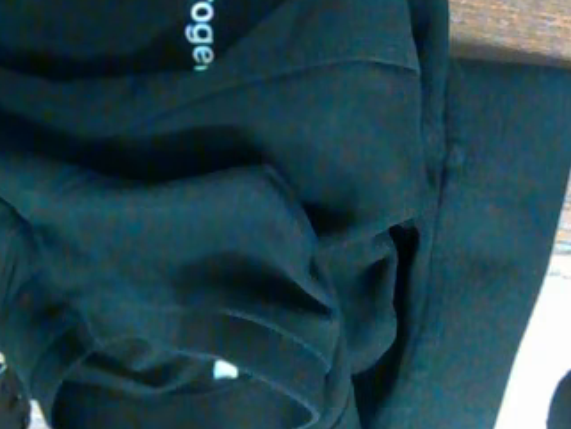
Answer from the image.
Operator: Need to know how much deeper pixel (550,84) is than pixel (333,80). Use millimetres. Just the number.
Robot: 44
Operator: From the camera, how far is pixel (456,105), in millimetres? Just the number.
Robot: 237
Operator: In this picture, how far from the camera is pixel (548,253), in millimetres? Just the number.
Robot: 241
Operator: How far does the camera sit from pixel (80,152), in millimetres? Just the number.
Robot: 226
Operator: Less than 100mm from the camera: is that where pixel (187,153) is?
Robot: Nope
Operator: Compute the norm of the vector from pixel (548,253) to pixel (72,340). Use millimetres. Just the number.
Robot: 192
Operator: Q: distance between pixel (333,80) and pixel (550,84), in millimetres? Just the number.
Robot: 104
Operator: Tell me if pixel (72,340) is nearer to the camera than 460mm.
Robot: Yep
